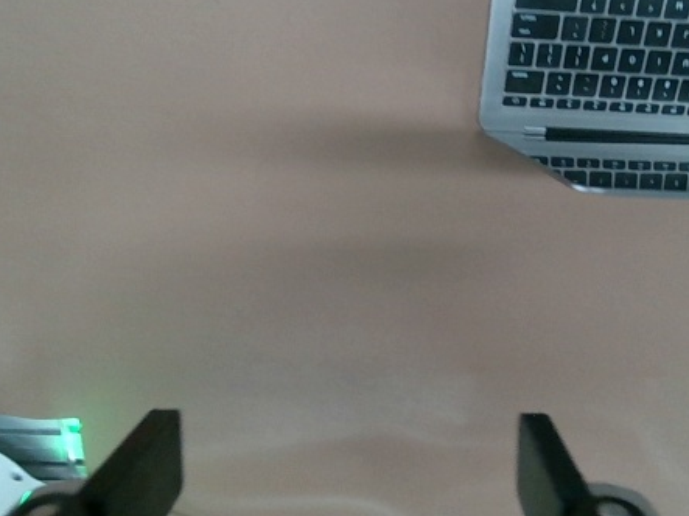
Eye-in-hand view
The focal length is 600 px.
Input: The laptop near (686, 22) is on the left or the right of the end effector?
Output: Going by the photo, right.
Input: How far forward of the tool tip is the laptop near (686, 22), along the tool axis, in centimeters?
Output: Estimated 24.8 centimeters.
